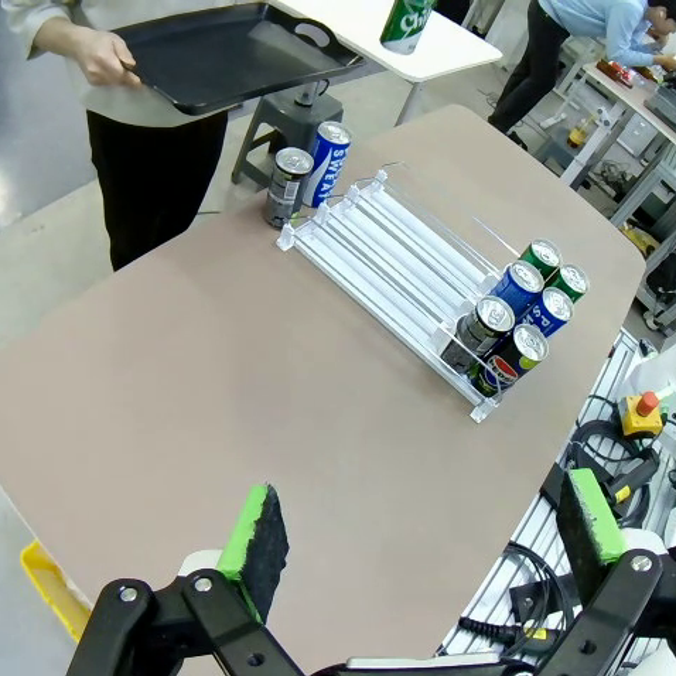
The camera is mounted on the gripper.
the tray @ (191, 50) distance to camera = 66.1 cm.
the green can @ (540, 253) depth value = 68.4 cm.
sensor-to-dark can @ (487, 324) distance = 60.0 cm.
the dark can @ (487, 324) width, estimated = 5.2 cm.
